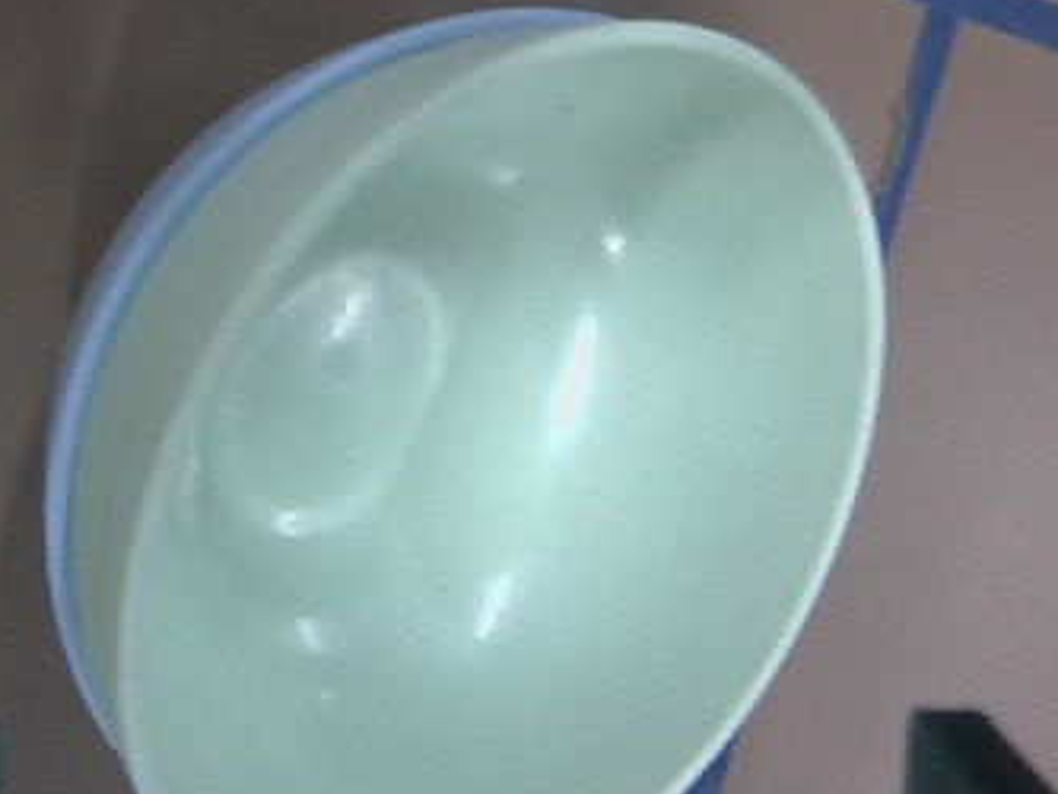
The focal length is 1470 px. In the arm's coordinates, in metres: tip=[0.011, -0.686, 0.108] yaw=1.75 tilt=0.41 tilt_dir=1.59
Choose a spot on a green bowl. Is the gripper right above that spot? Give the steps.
Green bowl: pixel (465, 430)
Going straight down, the gripper lands at: (192, 485)
Gap right in the picture ≈ 0.052 m
Gap up in the picture ≈ 0.001 m
Picture right, in the arm's axes = (cos(yaw), sin(yaw)) = (cos(1.75), sin(1.75)) = (-0.178, 0.984)
Picture up, in the arm's axes = (-sin(yaw), cos(yaw)) = (-0.984, -0.178)
Move = gap right × picture right + gap up × picture up = 0.052 × (-0.178, 0.984) + 0.001 × (-0.984, -0.178) = (-0.010, 0.051) m
New position = tip + move = (0.011, -0.686) + (-0.010, 0.051) = (0.001, -0.635) m
Distance to move = √((-0.010)² + 0.051²) = 0.052 m
Lined up (within 0.02 m)? 0.052 ≥ 0.02, so no
